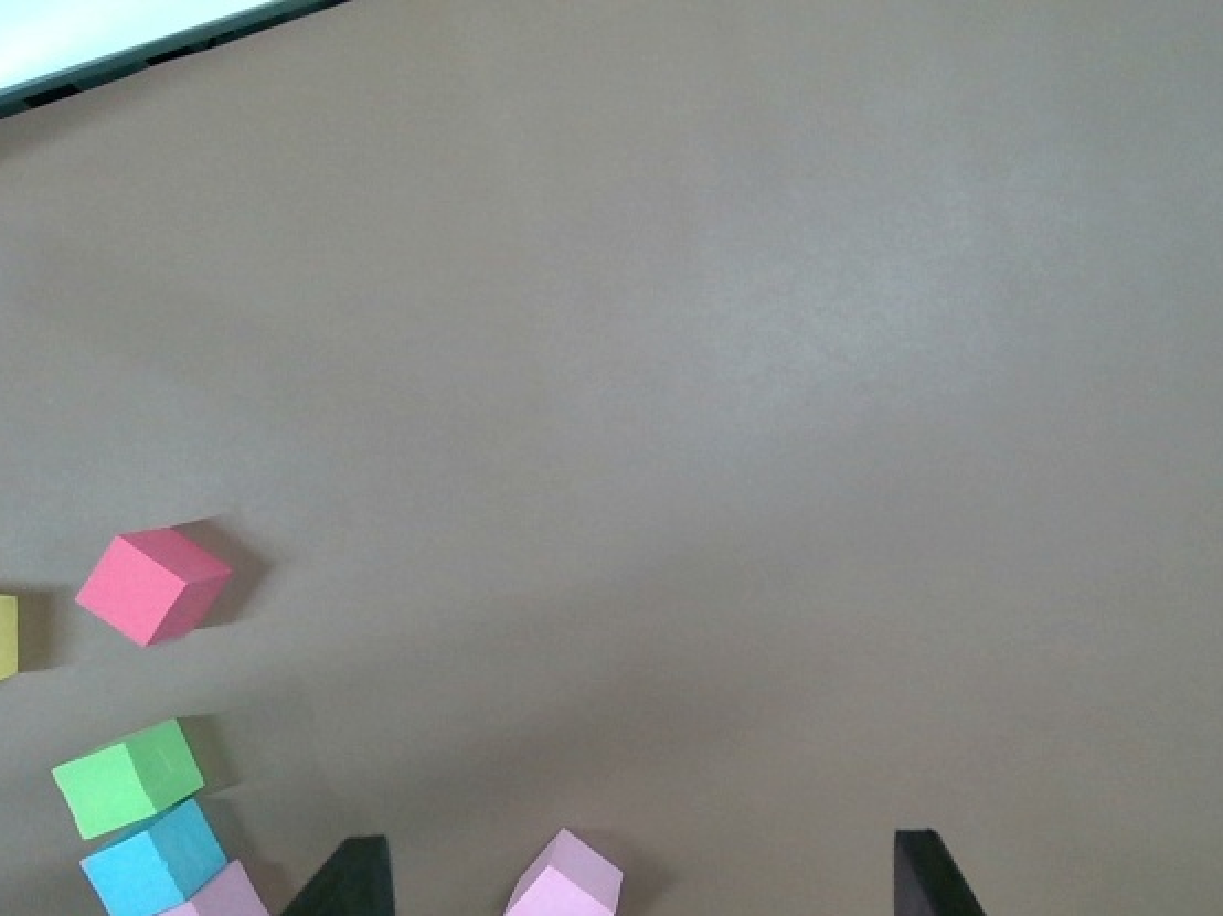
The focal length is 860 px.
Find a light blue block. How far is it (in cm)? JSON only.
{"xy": [164, 859], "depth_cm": 62.2}
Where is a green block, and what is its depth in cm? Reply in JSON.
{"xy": [140, 773], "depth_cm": 62.2}
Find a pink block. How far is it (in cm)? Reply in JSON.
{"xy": [224, 910], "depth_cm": 65.1}
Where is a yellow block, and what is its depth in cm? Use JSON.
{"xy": [3, 605], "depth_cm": 65.3}
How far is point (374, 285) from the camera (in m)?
0.634
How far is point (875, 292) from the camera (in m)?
0.623
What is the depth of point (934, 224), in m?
0.616
